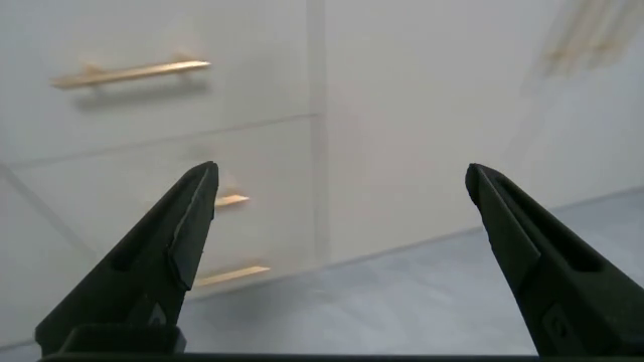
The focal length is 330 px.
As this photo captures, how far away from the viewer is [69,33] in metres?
0.331

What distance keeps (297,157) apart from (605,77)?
0.635 metres

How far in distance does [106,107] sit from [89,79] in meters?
0.037

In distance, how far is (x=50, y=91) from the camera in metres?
0.361

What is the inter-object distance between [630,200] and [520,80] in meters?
0.788

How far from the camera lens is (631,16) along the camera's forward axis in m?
0.547

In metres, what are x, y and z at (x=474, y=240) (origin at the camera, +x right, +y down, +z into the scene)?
(0.453, 0.176, 0.965)

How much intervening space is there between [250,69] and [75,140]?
23.6 cm

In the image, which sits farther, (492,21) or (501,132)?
(501,132)

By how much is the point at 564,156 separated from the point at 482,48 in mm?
499

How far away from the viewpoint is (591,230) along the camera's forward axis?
0.958m

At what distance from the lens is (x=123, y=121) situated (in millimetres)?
410

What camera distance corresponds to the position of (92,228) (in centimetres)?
51.5

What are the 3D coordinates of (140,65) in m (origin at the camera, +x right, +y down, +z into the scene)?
(-0.209, -0.134, 0.374)

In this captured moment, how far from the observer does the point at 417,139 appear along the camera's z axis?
2.009 ft

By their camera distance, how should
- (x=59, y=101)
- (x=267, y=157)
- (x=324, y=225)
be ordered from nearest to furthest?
1. (x=59, y=101)
2. (x=267, y=157)
3. (x=324, y=225)

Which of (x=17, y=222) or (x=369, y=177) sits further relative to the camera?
(x=369, y=177)

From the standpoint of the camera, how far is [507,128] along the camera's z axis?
679 millimetres

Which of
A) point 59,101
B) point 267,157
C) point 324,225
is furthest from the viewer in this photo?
point 324,225

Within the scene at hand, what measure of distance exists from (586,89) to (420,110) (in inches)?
14.95

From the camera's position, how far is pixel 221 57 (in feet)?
1.303

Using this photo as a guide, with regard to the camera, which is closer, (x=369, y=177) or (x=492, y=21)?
(x=492, y=21)

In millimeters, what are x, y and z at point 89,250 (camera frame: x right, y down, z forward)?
(-390, 117, 545)
